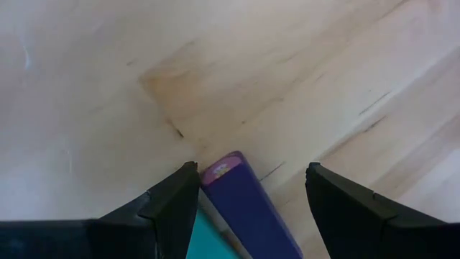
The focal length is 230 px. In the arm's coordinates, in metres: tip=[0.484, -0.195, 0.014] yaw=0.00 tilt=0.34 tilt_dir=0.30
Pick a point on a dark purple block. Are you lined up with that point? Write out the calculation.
Dark purple block: at (232, 187)
Going straight down, the gripper lands at: (250, 169)
Error right in the image: about -0.009 m
Error up in the image: about -0.008 m
Image right, in the arm's axes = (cos(yaw), sin(yaw)) = (cos(0.00), sin(0.00)) = (1.000, 0.000)
Image up, in the arm's axes = (-sin(yaw), cos(yaw)) = (0.000, 1.000)
Move = error right * image right + error up * image up = -0.009 * (1.000, 0.000) + (-0.008) * (0.000, 1.000) = (-0.009, -0.008) m
Target = tip + move = (0.484, -0.195) + (-0.009, -0.008) = (0.475, -0.203) m
Distance to move = sqrt((-0.009)^2 + (-0.008)^2) = 0.012 m
Lined up (within 0.02 m)? 0.012 < 0.02, so yes
